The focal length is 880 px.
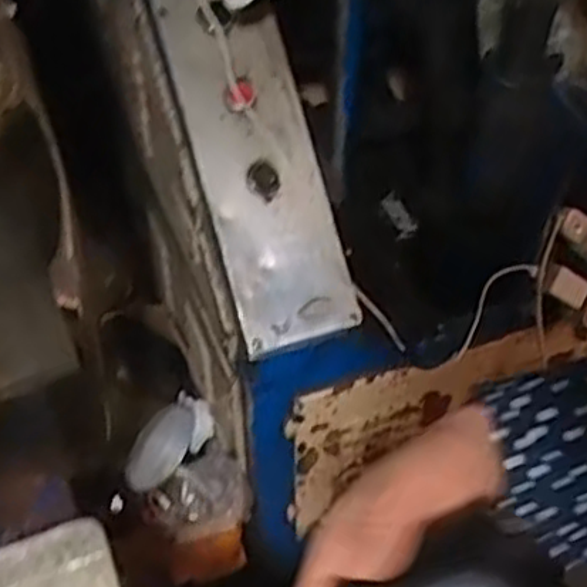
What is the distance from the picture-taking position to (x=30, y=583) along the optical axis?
61.2 cm

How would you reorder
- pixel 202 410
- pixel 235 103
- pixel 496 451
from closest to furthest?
pixel 496 451 → pixel 235 103 → pixel 202 410

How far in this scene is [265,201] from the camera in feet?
3.077

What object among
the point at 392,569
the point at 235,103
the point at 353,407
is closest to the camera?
the point at 392,569

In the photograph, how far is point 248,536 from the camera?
120.3 centimetres

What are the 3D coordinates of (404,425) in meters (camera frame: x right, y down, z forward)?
(0.136, 0.162, 1.086)

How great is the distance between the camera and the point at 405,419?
42.37 inches

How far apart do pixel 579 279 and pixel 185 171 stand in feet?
1.496

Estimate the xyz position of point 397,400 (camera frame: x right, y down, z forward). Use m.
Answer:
(0.123, 0.126, 1.043)

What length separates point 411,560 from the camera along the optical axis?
32.4 cm

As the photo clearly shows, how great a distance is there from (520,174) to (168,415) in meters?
0.517

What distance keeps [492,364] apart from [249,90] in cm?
42.9

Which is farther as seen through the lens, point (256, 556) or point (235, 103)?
point (256, 556)

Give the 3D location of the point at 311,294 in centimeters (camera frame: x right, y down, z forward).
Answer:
(2.0, 0.1, 94.0)

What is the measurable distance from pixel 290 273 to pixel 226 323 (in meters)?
0.086

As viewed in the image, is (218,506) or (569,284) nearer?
(569,284)

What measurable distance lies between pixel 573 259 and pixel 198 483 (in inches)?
21.62

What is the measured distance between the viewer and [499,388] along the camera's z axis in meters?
0.408

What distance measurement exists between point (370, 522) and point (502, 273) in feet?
2.288

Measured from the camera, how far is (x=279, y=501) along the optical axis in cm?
113.9

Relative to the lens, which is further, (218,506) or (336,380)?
(218,506)

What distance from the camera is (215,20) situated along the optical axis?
2.927 feet

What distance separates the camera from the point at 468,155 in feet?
3.310
